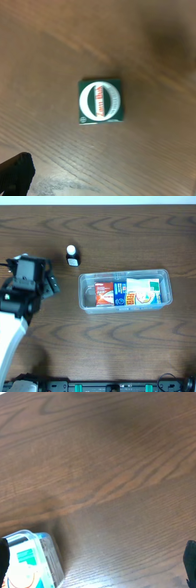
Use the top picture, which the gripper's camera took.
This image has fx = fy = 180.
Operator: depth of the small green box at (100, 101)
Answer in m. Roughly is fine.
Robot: ~0.26m.
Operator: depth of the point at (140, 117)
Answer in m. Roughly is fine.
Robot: ~0.27m.
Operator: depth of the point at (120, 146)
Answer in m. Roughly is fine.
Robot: ~0.27m.
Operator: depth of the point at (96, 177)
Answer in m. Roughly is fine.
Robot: ~0.27m.
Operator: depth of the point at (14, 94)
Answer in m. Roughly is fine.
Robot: ~0.29m.
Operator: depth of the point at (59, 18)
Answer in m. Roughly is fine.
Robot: ~0.31m.
